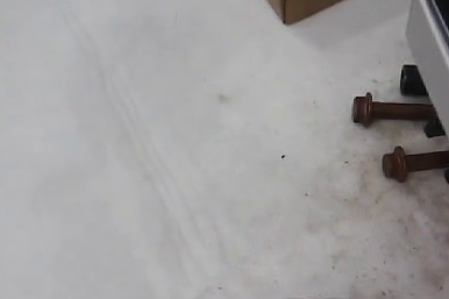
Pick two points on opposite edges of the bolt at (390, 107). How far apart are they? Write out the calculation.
True span ≈ 3.9 cm
Edges: (353, 112), (419, 104)
Apparent span = √((419 - 353)² + (112 - 104)²) = 66 px
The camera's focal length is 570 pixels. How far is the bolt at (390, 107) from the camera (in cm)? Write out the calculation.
Distance from the camera = focal length × true span / apparent span = 570 × 3.9 / 66 = 33.7 cm
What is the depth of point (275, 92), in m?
0.349
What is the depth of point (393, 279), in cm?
30.0
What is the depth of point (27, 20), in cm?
37.1
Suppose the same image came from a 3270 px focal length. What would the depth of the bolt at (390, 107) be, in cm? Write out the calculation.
Distance from the camera = focal length × true span / apparent span = 3270 × 3.9 / 66 = 193.2 cm
